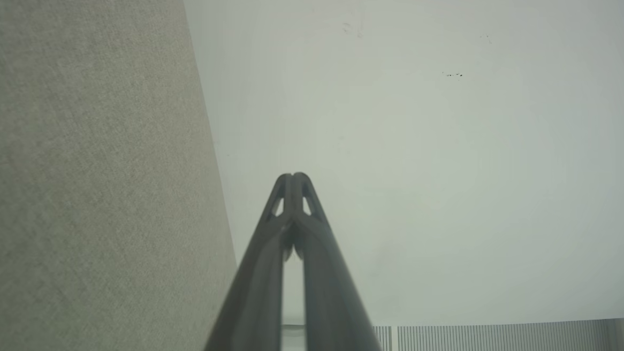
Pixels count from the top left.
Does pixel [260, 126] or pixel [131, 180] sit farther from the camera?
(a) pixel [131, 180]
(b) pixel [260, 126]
b
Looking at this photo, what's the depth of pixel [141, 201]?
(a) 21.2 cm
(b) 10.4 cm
a
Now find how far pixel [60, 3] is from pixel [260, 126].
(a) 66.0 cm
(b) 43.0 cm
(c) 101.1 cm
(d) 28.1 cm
b
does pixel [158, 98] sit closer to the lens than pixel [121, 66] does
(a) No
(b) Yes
a
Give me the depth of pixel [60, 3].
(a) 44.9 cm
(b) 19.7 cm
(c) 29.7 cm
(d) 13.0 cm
d
